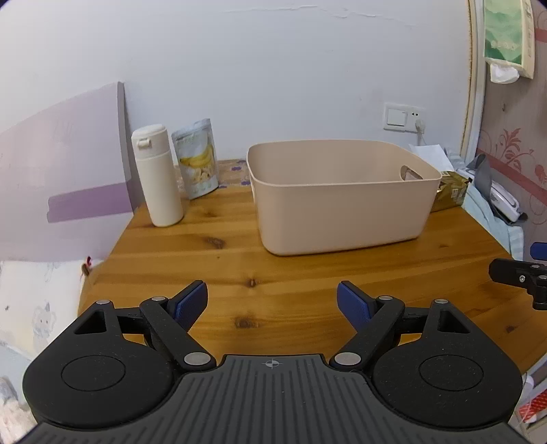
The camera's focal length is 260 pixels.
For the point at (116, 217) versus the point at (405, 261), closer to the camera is the point at (405, 261).
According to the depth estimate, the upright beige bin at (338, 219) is 31.9 cm from the camera.
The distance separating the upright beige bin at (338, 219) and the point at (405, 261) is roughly 13.2 cm.
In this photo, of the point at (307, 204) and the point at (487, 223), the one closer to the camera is the point at (307, 204).
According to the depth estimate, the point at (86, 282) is 54.0 cm from the camera.
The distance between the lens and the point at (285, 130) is 70.4 cm.
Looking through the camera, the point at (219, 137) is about 69.4 cm away.
